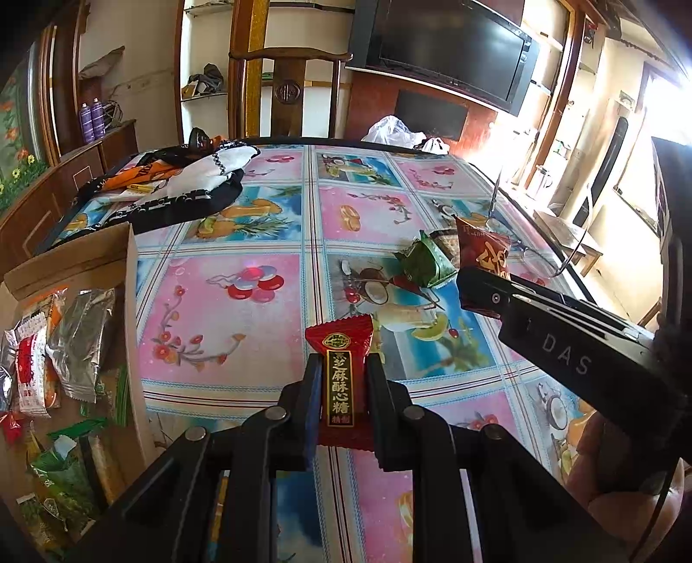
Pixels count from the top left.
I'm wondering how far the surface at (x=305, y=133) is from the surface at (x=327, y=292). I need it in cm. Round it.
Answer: From the surface at (x=327, y=292) to the surface at (x=305, y=133) it is 145 centimetres.
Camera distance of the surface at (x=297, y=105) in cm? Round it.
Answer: Relative to the camera, the surface at (x=297, y=105) sits at a depth of 81 centimetres.
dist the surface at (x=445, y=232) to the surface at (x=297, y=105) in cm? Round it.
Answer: The actual distance between the surface at (x=445, y=232) and the surface at (x=297, y=105) is close to 88 centimetres.
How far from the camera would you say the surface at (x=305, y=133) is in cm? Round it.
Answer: From where the picture was taken, the surface at (x=305, y=133) is about 133 centimetres away.
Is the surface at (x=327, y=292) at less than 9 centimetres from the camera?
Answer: No.
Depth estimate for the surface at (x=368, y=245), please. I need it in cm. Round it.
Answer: The estimated depth of the surface at (x=368, y=245) from the camera is 26 centimetres.
